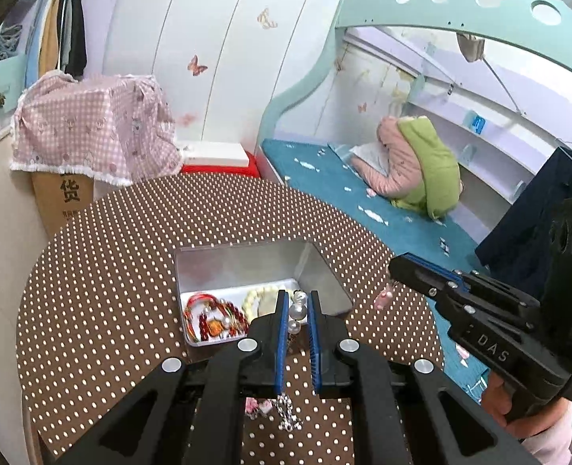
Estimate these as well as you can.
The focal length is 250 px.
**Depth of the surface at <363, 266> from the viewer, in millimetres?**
359

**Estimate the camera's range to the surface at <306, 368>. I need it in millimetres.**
211

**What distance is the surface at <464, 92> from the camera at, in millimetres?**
1209

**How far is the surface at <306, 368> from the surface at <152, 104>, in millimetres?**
1243

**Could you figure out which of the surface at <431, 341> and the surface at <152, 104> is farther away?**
surface at <152, 104>

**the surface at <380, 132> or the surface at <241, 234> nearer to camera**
surface at <241, 234>

